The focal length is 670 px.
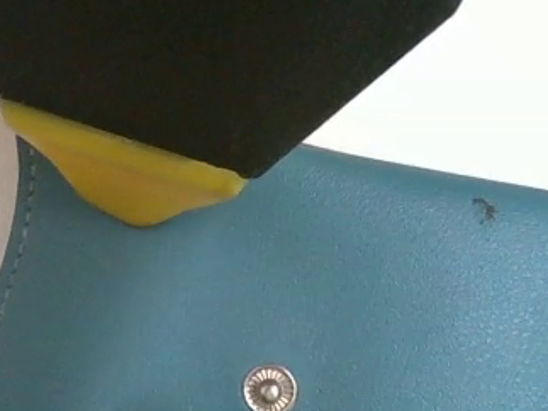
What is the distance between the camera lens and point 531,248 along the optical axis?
0.119 m

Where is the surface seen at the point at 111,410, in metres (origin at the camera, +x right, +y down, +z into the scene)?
(-0.027, 0.034, 0.108)

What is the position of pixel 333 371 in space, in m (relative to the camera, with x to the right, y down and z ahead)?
(0.010, 0.027, 0.112)

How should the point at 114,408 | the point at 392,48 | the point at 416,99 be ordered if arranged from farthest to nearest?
the point at 416,99
the point at 114,408
the point at 392,48

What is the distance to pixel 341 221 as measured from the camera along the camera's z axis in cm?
11.8

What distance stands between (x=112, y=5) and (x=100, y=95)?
12 millimetres

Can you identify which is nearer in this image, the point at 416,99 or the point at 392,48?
the point at 392,48

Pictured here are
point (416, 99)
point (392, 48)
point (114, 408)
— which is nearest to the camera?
point (392, 48)

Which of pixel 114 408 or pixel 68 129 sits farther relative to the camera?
pixel 114 408

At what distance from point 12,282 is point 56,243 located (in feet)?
0.035

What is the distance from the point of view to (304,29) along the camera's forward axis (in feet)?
0.237

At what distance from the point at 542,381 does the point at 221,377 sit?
0.052 metres

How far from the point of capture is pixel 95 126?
8.3 cm

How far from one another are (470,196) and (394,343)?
0.028 m

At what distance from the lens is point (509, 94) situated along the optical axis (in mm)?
147

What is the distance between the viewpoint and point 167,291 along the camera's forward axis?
11.4 cm

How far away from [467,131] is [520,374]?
5.3 centimetres

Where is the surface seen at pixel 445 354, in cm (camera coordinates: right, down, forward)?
(2.8, 2.5, 11.3)

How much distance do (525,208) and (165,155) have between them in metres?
0.066

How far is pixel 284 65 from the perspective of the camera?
0.247ft

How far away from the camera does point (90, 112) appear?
0.266 ft

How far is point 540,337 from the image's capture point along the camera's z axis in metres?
0.115

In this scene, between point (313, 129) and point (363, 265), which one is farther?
point (363, 265)
